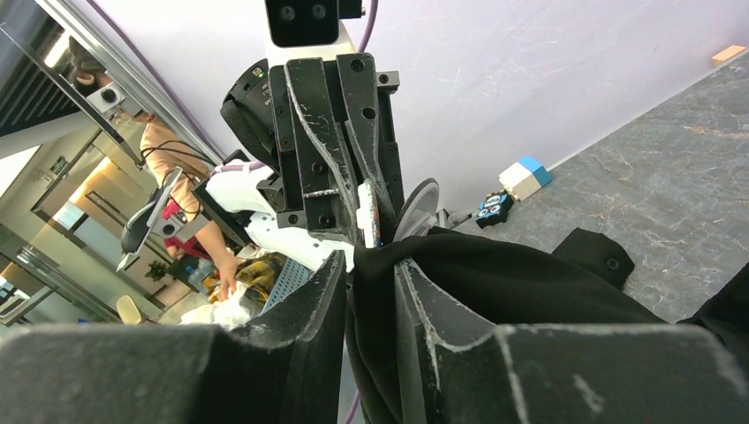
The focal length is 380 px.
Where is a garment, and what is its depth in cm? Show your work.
Position in the image: (162, 159)
Edges: (158, 181), (194, 152)
Size in the image = √((194 − 158)² + (181 − 152)²) = 46 px
Real size ≈ 8.6 cm
Depth = focal length × real size ÷ size in the image = 380 × 8.6 ÷ 46 = 71.0 cm
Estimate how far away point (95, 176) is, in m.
4.51
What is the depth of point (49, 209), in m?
4.36
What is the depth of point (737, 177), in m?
0.39
